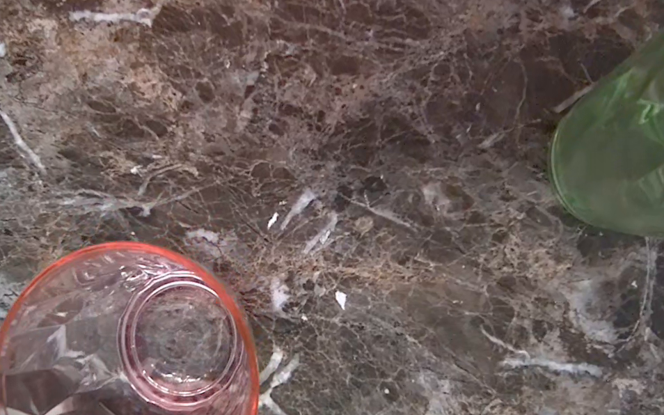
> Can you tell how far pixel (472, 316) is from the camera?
The range from the camera to pixel (472, 316) is 23.8 cm.
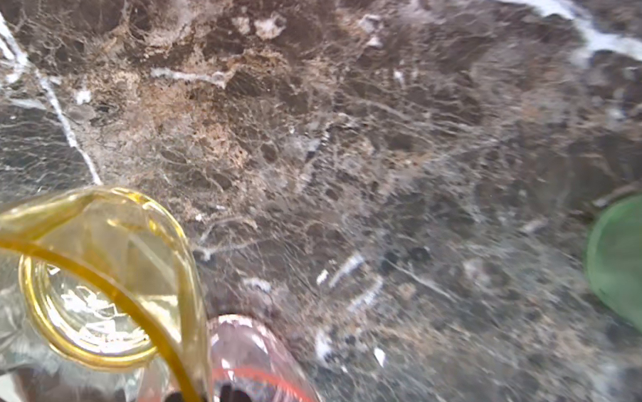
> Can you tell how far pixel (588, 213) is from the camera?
The range from the camera to pixel (588, 213) is 29.9 cm.
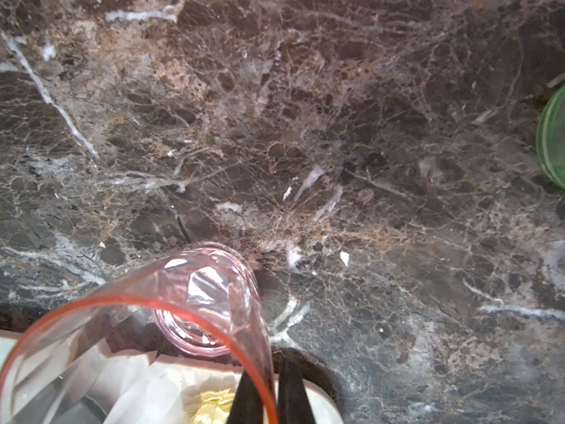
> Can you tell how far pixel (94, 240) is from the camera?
The range from the camera to pixel (94, 240) is 16.4 cm.
